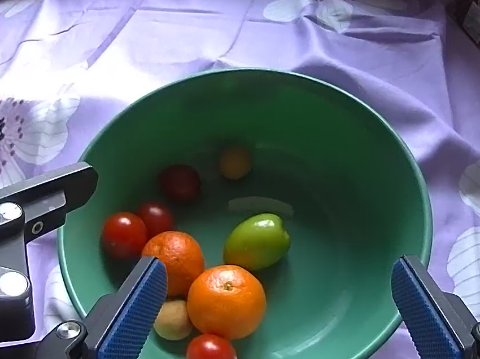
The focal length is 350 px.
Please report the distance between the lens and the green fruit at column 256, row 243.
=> 20.9 cm
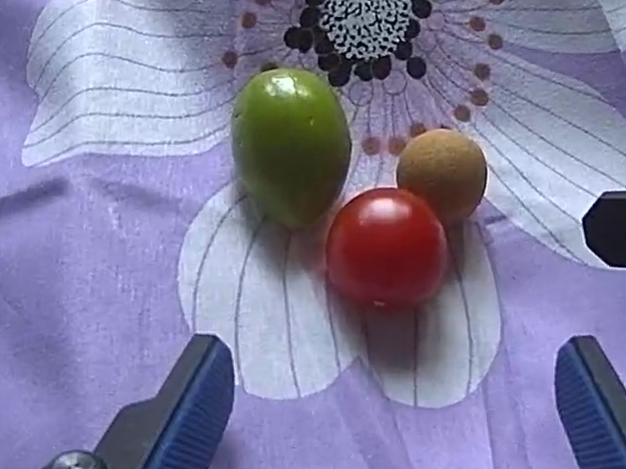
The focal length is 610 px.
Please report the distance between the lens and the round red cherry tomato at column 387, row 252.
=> 14.7 cm
